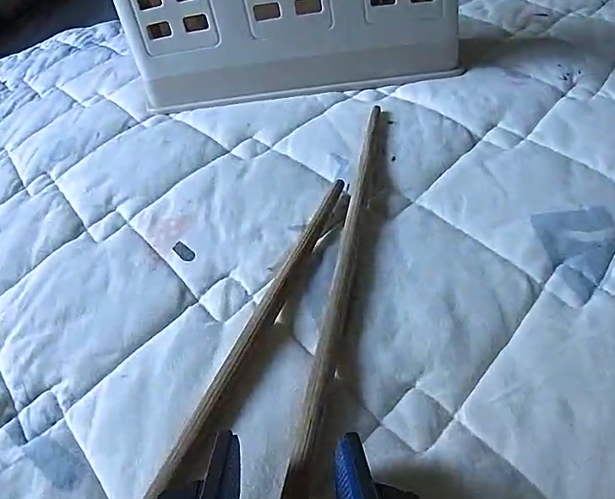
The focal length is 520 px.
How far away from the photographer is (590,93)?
263 millimetres

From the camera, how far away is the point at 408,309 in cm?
16.8

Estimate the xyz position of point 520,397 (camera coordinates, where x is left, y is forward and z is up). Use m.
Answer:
(-0.063, 0.139, -0.041)

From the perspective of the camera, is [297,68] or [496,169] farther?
[297,68]

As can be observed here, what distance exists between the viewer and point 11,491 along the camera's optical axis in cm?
13.2

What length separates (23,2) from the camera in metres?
0.808

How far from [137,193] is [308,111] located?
0.100 m

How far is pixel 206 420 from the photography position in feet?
0.467

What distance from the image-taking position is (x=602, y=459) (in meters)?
0.120

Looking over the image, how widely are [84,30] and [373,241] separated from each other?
458mm

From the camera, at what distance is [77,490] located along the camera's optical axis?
0.132 metres

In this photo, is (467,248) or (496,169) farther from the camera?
(496,169)

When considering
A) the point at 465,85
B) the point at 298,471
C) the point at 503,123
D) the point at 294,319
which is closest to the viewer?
the point at 298,471

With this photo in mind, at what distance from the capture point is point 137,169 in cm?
25.7

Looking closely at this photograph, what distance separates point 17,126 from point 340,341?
1.037ft

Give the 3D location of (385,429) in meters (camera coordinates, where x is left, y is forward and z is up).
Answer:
(-0.022, 0.137, -0.049)

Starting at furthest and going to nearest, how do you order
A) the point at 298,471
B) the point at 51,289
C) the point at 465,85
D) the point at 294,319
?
the point at 465,85
the point at 51,289
the point at 294,319
the point at 298,471

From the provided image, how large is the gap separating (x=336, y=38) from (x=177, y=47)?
0.088 meters

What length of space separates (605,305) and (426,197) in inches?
3.27

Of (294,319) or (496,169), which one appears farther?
(496,169)

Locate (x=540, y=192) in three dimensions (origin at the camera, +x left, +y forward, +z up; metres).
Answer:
(-0.097, 0.203, 0.026)

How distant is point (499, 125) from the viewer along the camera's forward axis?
0.797 feet

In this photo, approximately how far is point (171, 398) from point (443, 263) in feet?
0.338
